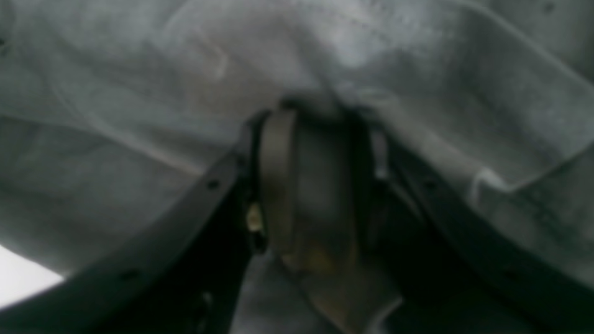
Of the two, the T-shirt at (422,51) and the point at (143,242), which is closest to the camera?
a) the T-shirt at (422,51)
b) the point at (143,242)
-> b
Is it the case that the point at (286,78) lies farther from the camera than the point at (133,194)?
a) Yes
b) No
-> b
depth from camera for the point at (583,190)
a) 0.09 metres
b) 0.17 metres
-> a
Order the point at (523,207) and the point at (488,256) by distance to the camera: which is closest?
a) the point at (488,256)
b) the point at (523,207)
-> a
